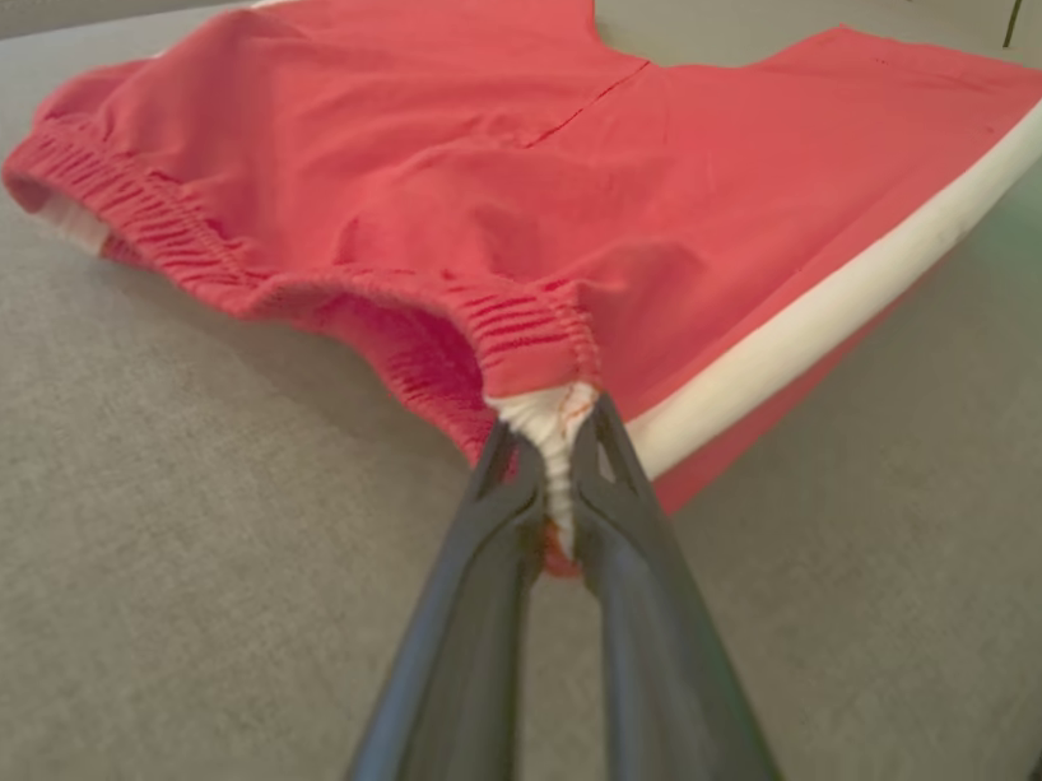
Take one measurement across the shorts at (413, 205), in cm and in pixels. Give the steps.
True size ≈ 23.6 cm
Edge pixels: (27, 134), (903, 295)
Size in pixels = √((903 - 27)² + (295 - 134)²) = 891 px
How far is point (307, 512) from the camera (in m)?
0.148
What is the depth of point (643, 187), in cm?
22.2
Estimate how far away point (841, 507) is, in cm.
18.2
